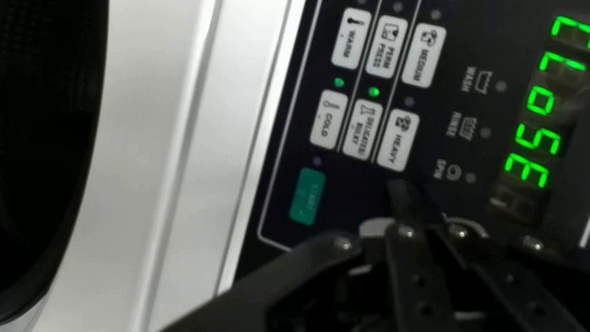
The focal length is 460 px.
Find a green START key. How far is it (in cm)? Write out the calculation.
Location: (306, 196)
Edges: (299, 223), (314, 169)
Size in the image = sqrt((314 - 299)^2 + (223 - 169)^2) = 56 px
Physical size ≈ 2.4 cm
Distance = focal length * physical size / size in the image = 460 * 2.4 / 56 = 19.7 cm
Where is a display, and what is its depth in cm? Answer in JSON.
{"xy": [548, 104], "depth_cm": 16.3}
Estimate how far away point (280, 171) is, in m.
0.20
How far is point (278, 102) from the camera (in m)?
0.20
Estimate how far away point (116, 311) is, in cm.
24.7
